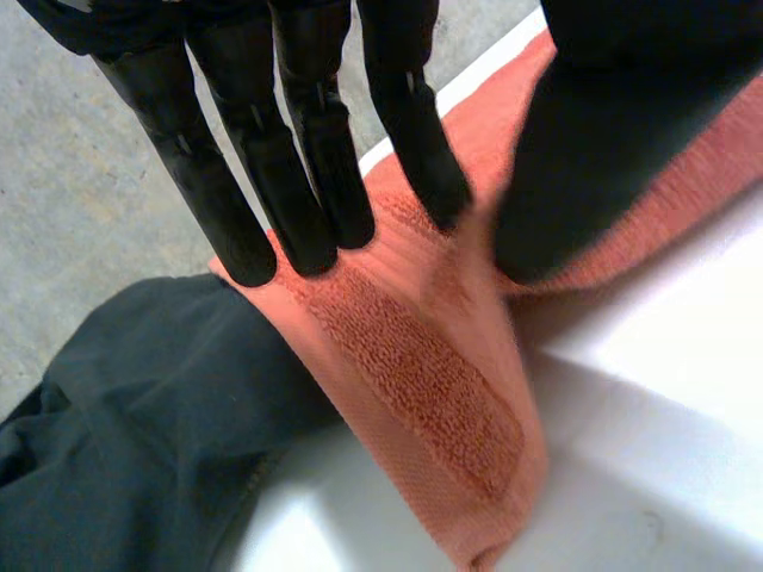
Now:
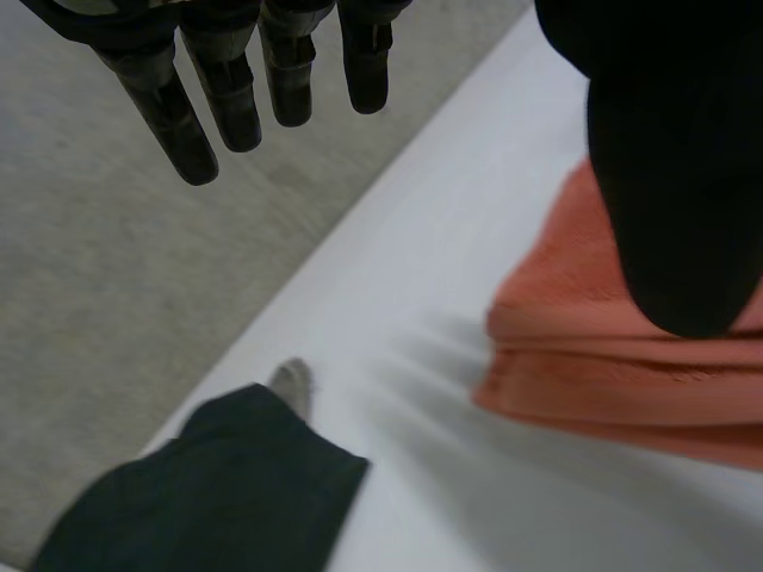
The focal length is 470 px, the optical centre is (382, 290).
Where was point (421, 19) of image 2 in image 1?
out of view
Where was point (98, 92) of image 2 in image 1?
out of view
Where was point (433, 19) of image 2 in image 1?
out of view
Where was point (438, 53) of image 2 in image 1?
out of view
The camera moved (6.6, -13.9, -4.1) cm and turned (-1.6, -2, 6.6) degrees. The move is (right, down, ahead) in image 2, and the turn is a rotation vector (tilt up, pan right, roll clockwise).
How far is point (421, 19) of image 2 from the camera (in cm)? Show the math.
Same point in image 1: out of view, so can't triangulate
Estimated depth ≈ 72.7 cm
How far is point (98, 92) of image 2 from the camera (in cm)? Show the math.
Same point in image 1: out of view, so can't triangulate
Estimated depth ≈ 55.8 cm
